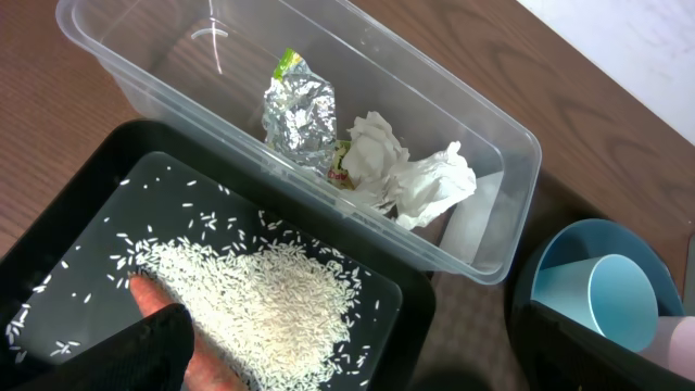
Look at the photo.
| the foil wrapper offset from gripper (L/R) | 0.040 m left. |
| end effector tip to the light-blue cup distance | 0.270 m. |
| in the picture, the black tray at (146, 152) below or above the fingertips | Above. |
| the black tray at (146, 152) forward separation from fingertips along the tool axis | 0.185 m. |
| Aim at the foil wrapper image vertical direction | Up. |
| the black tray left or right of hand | Left. |
